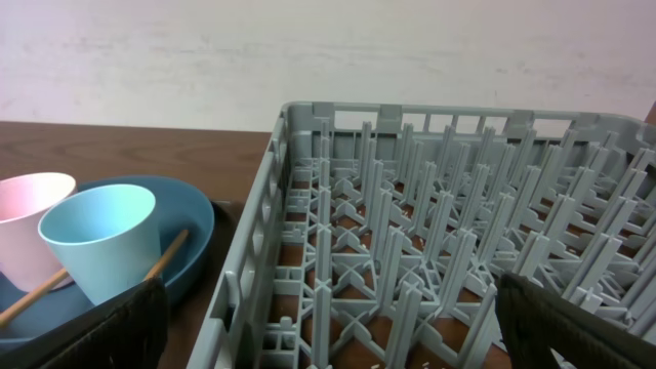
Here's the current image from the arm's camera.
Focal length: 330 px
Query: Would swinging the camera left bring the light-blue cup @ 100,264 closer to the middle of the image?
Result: yes
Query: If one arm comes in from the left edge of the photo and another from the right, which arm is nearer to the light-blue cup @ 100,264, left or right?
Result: left
